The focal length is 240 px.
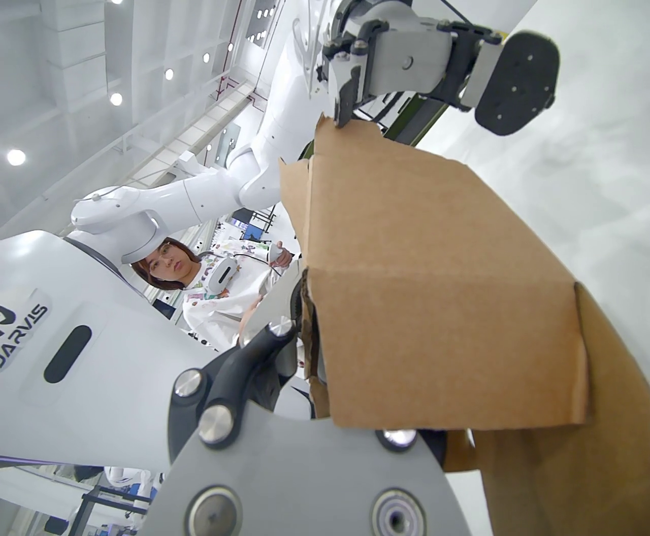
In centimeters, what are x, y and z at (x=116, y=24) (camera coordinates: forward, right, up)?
(334.6, -314.4, 357.0)

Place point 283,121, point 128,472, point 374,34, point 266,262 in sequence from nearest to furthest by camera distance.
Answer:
point 374,34 < point 283,121 < point 266,262 < point 128,472

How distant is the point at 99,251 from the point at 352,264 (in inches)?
19.15

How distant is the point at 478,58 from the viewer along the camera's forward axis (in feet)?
0.472

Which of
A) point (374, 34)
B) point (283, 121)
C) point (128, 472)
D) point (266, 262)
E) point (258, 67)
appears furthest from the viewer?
point (258, 67)

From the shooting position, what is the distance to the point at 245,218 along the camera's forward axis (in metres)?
5.710

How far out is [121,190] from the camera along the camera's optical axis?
0.426 meters

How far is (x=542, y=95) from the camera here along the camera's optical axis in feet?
0.428

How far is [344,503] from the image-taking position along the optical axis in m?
0.044

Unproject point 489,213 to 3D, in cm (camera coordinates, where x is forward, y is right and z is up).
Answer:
(8.6, 6.3, 1.5)

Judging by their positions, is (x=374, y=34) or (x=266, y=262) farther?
(x=266, y=262)

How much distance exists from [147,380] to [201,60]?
7089mm

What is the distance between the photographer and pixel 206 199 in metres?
0.474

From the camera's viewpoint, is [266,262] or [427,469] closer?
[427,469]

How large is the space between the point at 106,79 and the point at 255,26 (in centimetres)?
355.8

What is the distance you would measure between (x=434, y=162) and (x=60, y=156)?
545.8cm

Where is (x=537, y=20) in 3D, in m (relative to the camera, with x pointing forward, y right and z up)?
(0.309, 0.324, 0.347)

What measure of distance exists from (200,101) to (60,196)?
3734 millimetres

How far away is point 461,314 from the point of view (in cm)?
6.4

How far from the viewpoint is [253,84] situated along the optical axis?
6.067 meters

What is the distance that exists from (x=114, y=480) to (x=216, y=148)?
6.305 meters

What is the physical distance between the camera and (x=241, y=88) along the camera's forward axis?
20.059 ft
